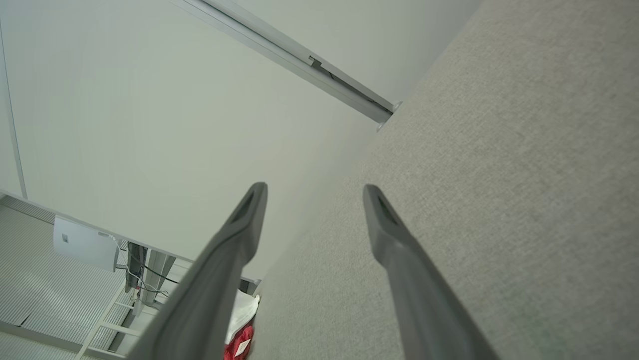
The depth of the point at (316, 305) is 308 millimetres.
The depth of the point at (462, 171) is 200 millimetres.
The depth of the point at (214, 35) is 567 millimetres.
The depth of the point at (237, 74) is 618 millimetres.
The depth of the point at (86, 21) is 553 millimetres.
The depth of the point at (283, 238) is 995 millimetres.
